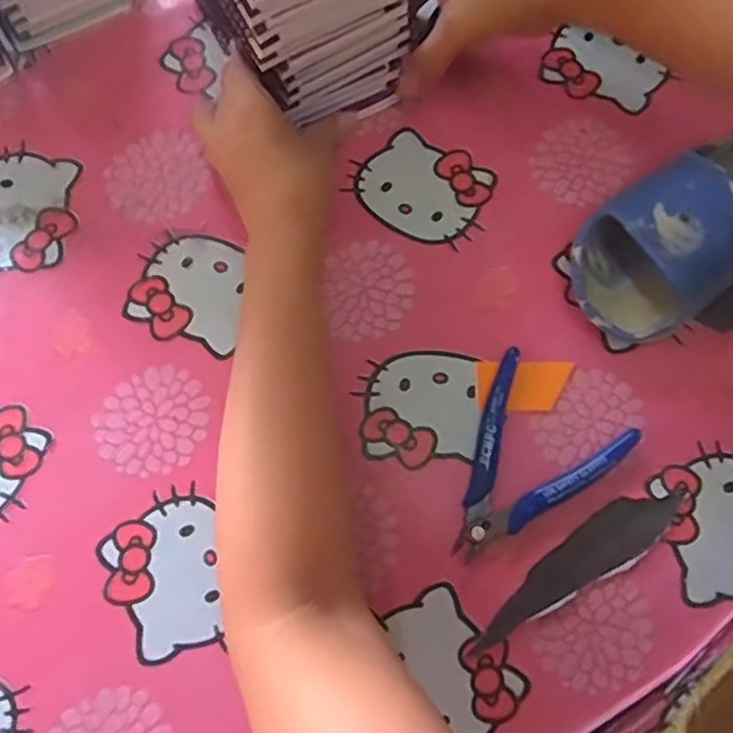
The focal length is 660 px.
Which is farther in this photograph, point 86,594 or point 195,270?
point 195,270

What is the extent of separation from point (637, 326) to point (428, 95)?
8.21 inches

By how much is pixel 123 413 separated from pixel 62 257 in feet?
0.36

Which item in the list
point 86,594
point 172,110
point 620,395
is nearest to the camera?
point 86,594

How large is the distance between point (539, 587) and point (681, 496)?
0.324 ft

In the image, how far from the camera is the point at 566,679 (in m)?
0.35

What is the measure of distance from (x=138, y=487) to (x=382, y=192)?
9.31 inches

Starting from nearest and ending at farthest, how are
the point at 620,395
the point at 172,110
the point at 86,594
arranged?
1. the point at 86,594
2. the point at 620,395
3. the point at 172,110

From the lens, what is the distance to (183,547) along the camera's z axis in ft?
1.20

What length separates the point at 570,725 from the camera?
0.35m

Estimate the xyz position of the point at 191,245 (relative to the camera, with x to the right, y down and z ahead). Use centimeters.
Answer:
(-11.0, -7.7, 41.5)

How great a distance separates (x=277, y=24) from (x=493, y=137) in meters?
0.16

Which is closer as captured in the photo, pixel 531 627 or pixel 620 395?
pixel 531 627

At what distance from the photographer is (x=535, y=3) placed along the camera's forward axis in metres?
0.36

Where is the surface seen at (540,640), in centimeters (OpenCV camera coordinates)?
(9.5, 14.9, 35.8)

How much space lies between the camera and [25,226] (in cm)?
41.6

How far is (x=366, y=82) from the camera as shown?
16.91 inches

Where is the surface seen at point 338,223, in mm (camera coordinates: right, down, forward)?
(-18, -92, 422)

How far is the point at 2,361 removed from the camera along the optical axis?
39.5 cm

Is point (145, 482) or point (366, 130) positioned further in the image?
point (366, 130)

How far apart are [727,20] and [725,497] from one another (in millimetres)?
255

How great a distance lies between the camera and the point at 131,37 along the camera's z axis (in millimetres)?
455

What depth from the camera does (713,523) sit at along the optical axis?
377mm
